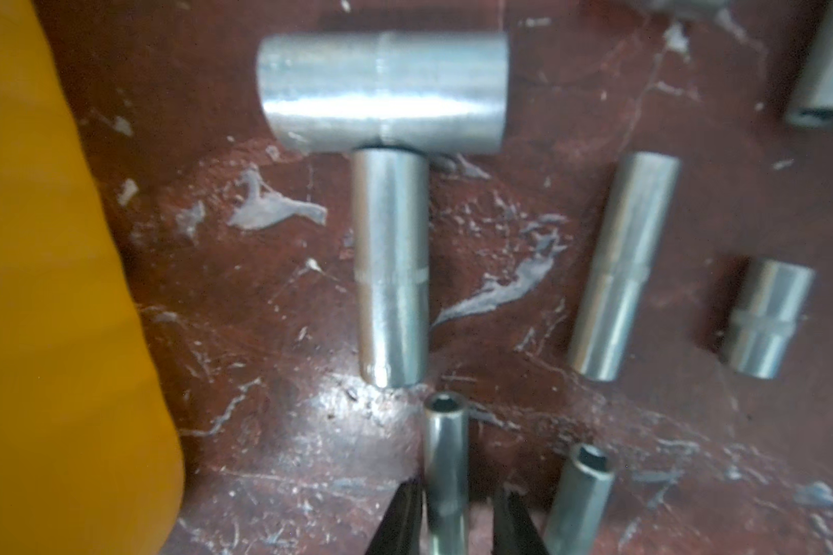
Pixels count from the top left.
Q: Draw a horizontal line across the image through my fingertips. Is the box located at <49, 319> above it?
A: Yes.
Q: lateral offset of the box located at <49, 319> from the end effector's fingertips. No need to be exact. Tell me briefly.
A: Best guess: 9 centimetres left.
